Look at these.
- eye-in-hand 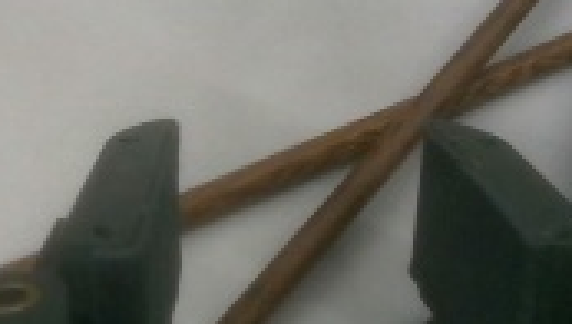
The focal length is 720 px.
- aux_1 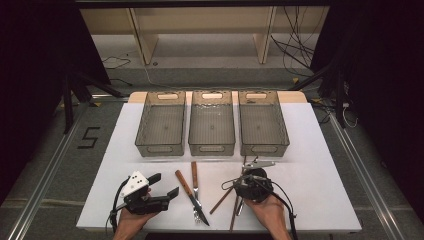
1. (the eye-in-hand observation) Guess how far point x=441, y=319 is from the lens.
roughly 0.091 metres
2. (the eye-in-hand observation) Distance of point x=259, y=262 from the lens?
roughly 0.132 metres
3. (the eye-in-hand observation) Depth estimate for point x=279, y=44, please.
roughly 0.146 metres
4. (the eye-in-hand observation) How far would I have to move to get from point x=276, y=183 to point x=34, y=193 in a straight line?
roughly 0.047 metres
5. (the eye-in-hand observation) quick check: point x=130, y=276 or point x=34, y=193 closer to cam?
point x=130, y=276
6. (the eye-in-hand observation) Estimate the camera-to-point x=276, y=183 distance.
roughly 0.135 metres
